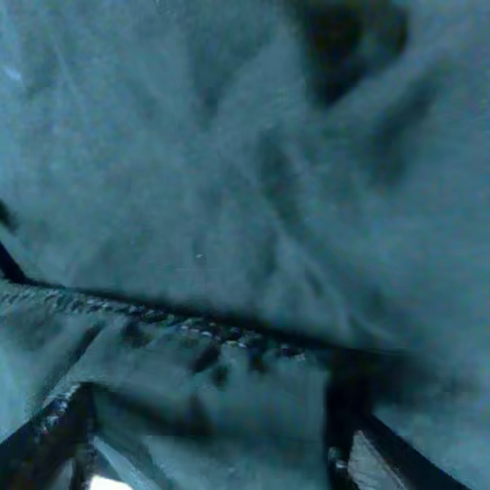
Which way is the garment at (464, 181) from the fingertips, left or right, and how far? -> 4.5cm right, approximately.
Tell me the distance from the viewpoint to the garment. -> It's roughly 7.8cm from the lens.
